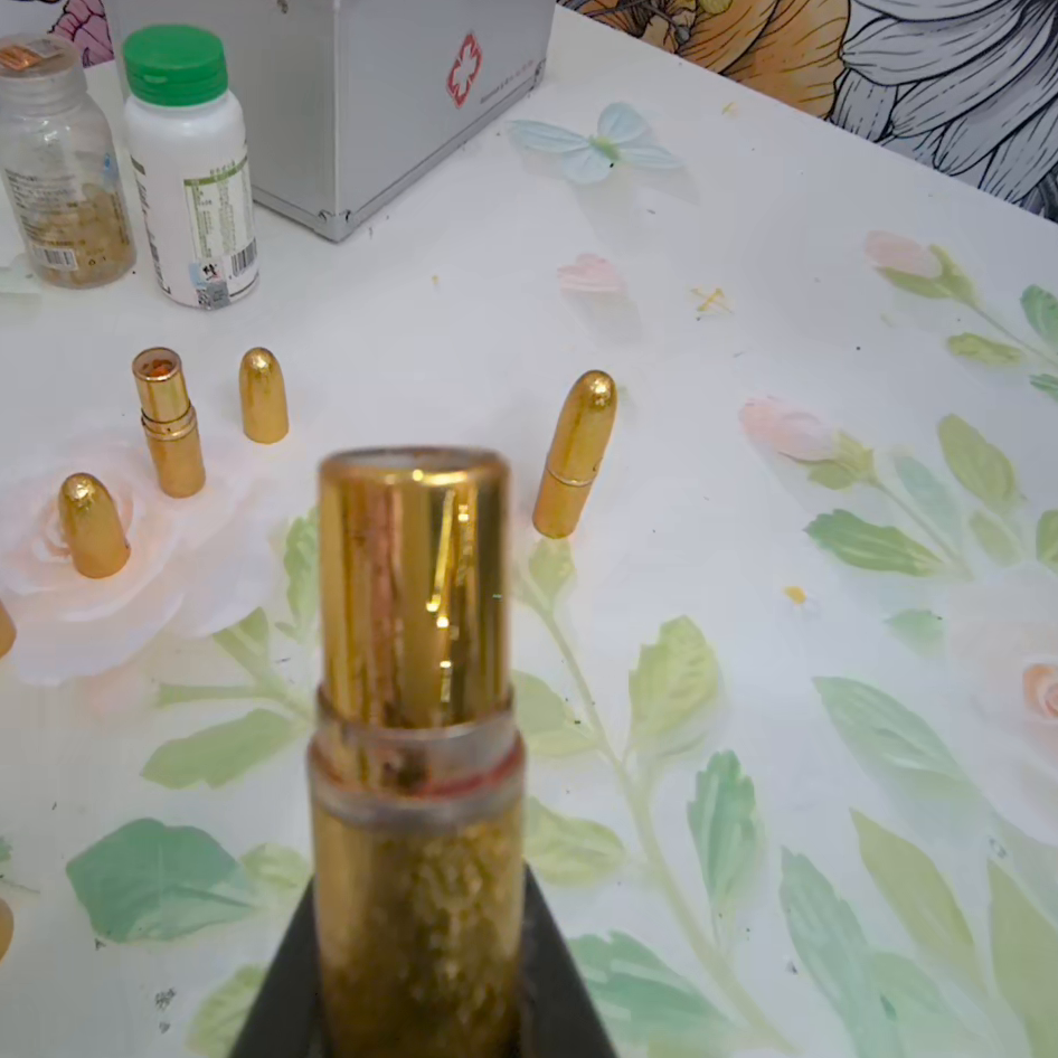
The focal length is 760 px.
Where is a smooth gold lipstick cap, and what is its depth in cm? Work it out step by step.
Position in the image: (87, 508)
Endpoints: (75, 473), (107, 577)
Apparent span = sqrt((107 - 75)**2 + (577 - 473)**2) = 109 px
Physical span ~ 4.0 cm
Distance from the camera = focal length * physical span / apparent span = 760 * 4.0 / 109 = 27.9 cm
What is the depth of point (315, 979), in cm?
7.4
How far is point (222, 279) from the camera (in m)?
0.36
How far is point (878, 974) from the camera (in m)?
0.22
